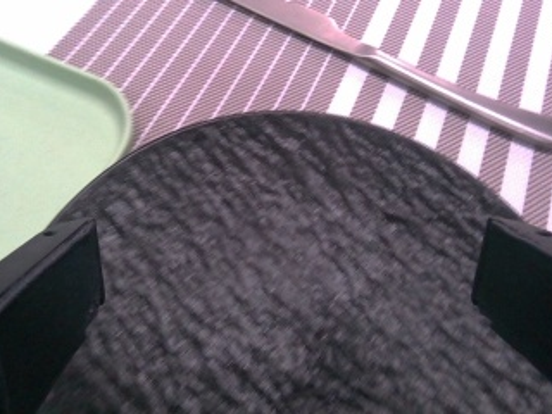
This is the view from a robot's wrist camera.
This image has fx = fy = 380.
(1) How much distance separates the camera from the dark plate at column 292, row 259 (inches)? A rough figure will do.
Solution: 6
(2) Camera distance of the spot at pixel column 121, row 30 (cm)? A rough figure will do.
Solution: 21
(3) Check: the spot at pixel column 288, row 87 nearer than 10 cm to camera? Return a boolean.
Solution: false
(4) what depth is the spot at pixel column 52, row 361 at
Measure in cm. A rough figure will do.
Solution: 7
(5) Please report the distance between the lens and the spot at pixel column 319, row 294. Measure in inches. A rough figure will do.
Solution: 6
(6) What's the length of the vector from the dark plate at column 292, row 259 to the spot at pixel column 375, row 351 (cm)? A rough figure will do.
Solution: 4
